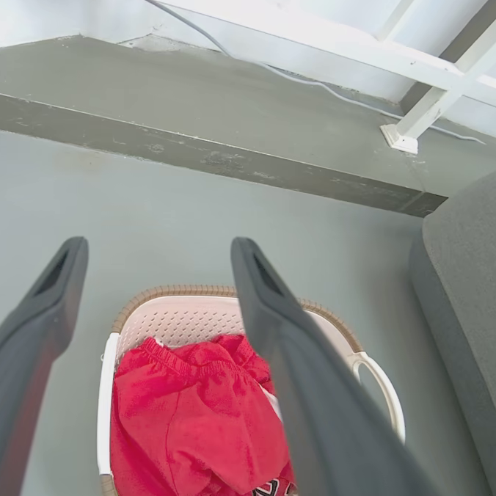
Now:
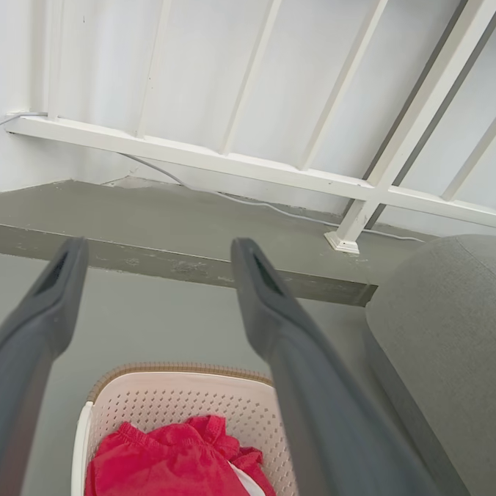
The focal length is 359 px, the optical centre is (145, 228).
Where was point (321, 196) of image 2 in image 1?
[387, 77]
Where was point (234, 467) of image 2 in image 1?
[267, 392]
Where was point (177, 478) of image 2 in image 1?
[210, 410]
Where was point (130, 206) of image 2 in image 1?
[155, 75]
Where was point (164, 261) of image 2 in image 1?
[194, 150]
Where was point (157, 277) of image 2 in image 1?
[183, 168]
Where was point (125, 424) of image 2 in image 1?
[150, 340]
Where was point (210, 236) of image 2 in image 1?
[250, 121]
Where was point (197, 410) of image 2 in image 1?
[228, 328]
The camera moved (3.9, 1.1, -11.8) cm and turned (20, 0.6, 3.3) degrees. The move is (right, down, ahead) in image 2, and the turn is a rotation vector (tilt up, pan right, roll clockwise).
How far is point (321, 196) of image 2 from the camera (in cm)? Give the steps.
Same point in image 1: (387, 77)
Lens distortion: too large to triangulate
Depth by eye: about 105.6 cm
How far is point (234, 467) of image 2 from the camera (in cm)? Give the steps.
Same point in image 1: (267, 392)
Lens distortion: too large to triangulate
Depth by eye: about 44.5 cm
